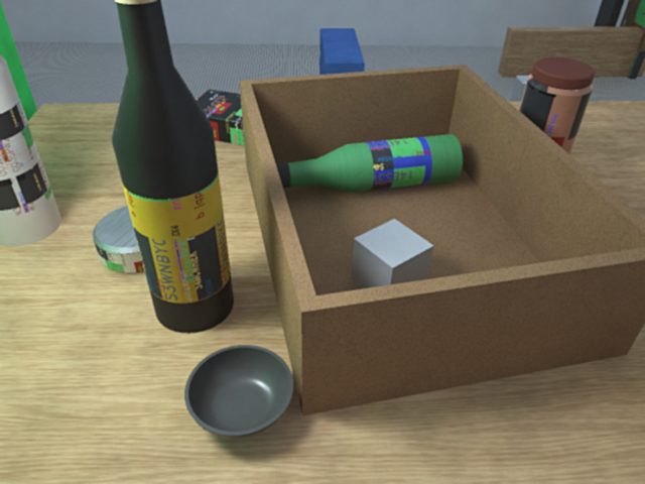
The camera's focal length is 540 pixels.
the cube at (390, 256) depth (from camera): 50.5 centimeters
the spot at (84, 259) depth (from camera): 58.1 centimeters
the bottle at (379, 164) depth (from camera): 65.0 centimeters
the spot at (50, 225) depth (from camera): 61.0 centimeters
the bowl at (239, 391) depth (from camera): 44.9 centimeters
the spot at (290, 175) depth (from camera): 64.6 centimeters
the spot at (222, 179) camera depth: 71.0 centimeters
